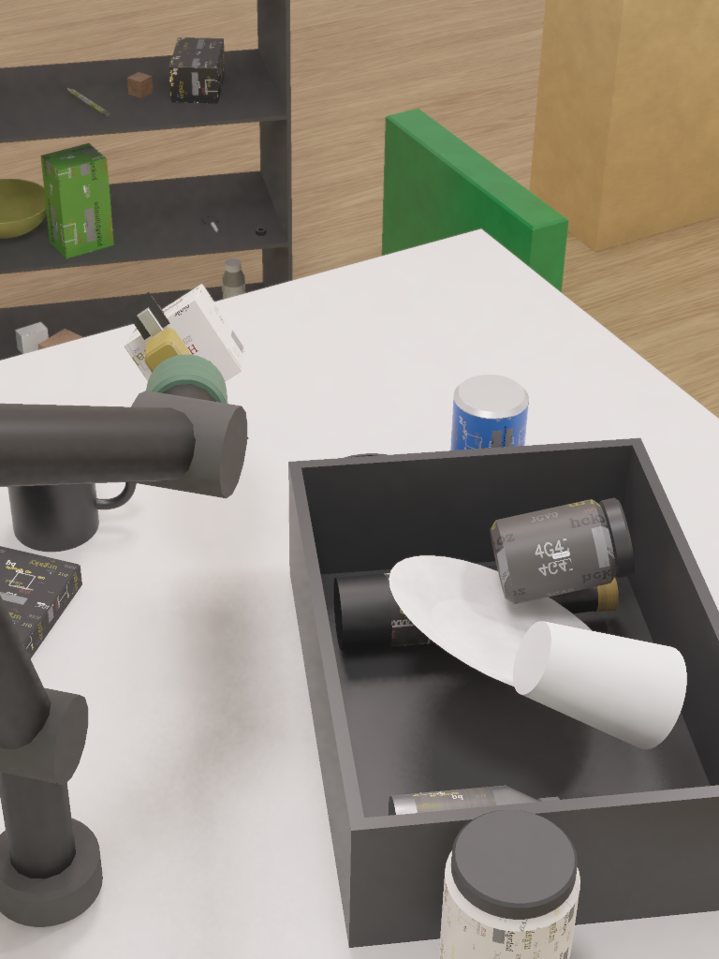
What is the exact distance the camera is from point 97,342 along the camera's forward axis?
1782 millimetres

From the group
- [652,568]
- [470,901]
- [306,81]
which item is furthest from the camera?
[306,81]

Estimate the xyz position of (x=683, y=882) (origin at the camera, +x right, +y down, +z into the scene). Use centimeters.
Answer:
(22.4, 27.8, 118.7)

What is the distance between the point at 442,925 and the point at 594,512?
0.372 m

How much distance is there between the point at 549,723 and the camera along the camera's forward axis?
4.432ft

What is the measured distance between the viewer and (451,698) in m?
1.372

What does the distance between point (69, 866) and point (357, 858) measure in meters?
0.210

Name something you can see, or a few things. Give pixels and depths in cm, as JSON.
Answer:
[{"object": "cup", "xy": [603, 681], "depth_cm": 118.6}]

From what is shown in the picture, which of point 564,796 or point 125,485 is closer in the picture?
point 564,796

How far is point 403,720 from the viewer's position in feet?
4.432

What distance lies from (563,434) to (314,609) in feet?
1.552

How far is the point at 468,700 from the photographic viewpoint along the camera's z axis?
137.0 centimetres

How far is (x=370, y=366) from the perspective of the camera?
175.4 centimetres

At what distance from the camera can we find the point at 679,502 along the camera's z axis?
1583mm

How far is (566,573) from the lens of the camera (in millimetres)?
1332

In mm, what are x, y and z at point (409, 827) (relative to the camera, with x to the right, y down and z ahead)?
(32, 225, 1114)

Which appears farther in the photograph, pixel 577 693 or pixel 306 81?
pixel 306 81

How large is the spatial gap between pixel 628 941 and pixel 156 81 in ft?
6.778
